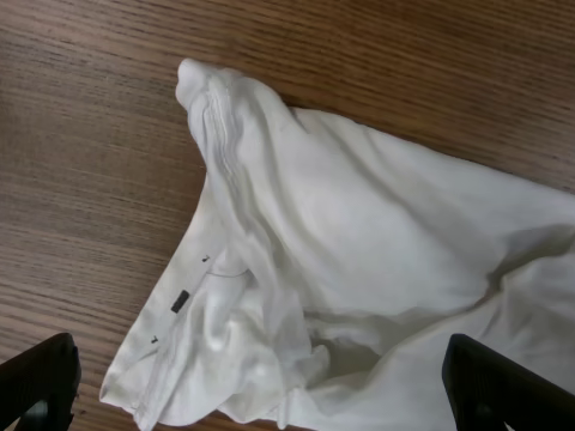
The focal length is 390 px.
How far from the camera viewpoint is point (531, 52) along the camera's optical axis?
175 mm

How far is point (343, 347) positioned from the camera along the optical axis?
0.638 feet

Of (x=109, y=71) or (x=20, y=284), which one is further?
(x=20, y=284)

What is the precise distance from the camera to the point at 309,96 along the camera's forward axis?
0.577 feet

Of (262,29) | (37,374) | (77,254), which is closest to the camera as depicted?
(37,374)

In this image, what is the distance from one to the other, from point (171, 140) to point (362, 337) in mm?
132

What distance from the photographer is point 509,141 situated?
0.186 metres

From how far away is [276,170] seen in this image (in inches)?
6.95

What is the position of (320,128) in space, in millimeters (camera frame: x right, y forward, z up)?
(15, 179, 40)

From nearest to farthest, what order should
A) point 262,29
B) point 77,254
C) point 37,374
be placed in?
point 37,374 < point 262,29 < point 77,254

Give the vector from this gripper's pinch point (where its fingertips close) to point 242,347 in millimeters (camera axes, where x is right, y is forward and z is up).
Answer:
(-16, 102, -34)

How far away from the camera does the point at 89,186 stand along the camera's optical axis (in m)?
0.181

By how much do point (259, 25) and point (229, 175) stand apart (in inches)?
2.58

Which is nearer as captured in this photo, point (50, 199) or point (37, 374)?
point (37, 374)

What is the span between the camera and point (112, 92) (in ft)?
0.558

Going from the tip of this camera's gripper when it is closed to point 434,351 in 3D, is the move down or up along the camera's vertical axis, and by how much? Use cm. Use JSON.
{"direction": "down", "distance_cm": 2.9}

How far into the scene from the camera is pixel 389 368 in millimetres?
184

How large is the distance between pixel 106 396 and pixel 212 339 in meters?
0.077

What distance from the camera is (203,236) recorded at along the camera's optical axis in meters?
0.189

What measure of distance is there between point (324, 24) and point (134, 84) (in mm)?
87

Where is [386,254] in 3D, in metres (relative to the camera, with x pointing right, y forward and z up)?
(0.045, 0.182, -0.018)

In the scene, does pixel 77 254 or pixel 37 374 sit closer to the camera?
pixel 37 374

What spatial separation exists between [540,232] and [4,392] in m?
0.223

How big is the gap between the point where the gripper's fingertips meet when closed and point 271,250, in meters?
0.082

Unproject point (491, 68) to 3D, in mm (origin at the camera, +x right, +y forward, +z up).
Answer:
(90, 176, 65)

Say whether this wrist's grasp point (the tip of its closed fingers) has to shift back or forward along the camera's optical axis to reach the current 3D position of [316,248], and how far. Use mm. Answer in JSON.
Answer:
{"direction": "forward", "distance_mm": 83}

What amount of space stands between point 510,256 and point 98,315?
217mm
